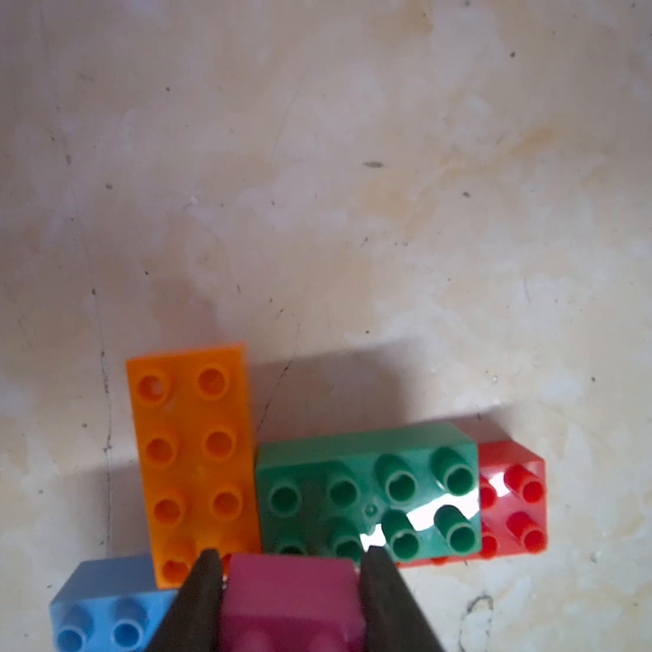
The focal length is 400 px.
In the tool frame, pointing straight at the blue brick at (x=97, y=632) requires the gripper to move down.
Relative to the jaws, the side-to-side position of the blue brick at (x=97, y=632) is 2.2 inches to the left.
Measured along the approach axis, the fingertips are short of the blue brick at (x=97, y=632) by 0.2 inches.
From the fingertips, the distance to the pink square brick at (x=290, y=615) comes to 0.8 inches.
